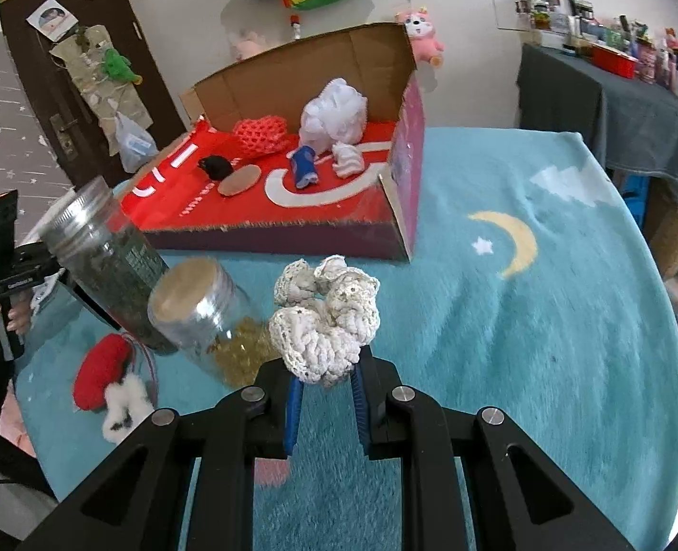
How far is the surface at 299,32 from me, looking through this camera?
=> 0.922 metres.
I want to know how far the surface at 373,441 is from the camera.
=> 0.067 metres.
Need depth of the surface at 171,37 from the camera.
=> 1.004 metres.
